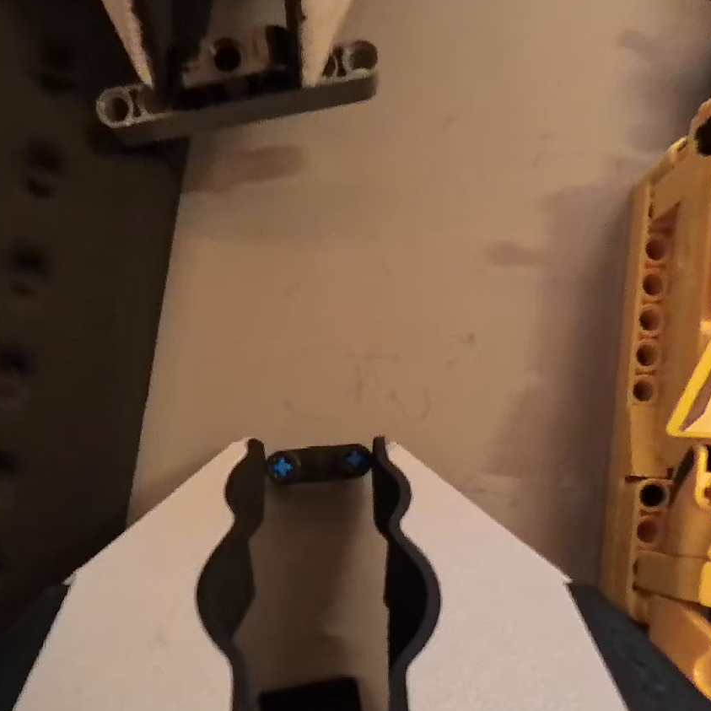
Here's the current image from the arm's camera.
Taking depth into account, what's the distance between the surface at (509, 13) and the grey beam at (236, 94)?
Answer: 7.8 cm
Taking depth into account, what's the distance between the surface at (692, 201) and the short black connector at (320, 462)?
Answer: 9.0 cm
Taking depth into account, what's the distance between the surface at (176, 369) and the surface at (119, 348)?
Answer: 1.6 cm
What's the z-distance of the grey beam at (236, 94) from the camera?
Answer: 14.4 cm
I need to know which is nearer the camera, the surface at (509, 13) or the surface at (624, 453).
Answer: the surface at (624, 453)
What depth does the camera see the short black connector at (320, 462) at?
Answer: 14.6 cm
